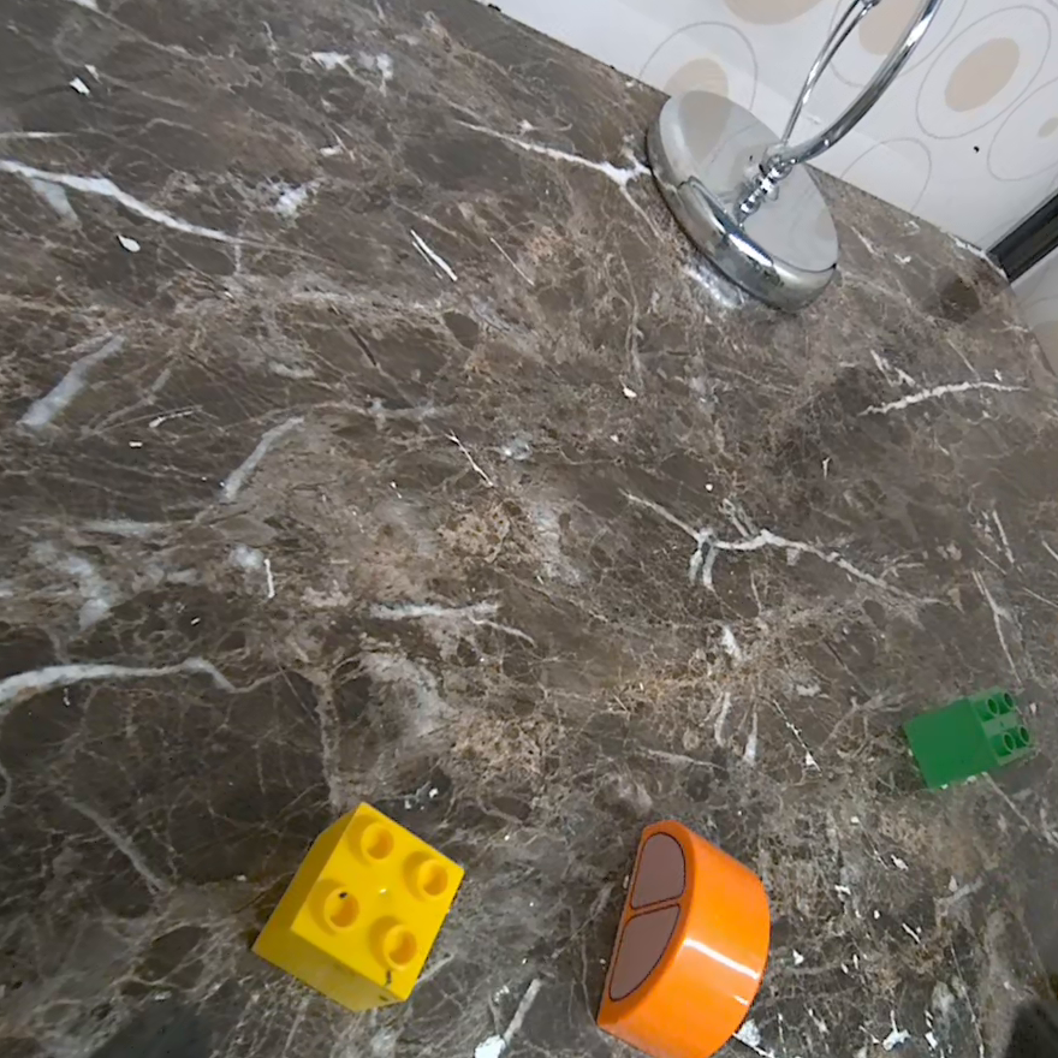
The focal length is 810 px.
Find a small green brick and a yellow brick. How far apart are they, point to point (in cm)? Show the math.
Small green brick: pixel (966, 738), depth ≈ 37.0 cm
Yellow brick: pixel (349, 934), depth ≈ 18.2 cm
Offset across the image ≈ 22.5 cm
Depth offset = 37.0 - 18.2 = 18.8 cm
Distance = √(offset across the image² + depth offset²) = √(22.5² + 18.8²) = 29.3 cm
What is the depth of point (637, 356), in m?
0.397
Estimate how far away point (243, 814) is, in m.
0.217
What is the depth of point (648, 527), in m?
0.352
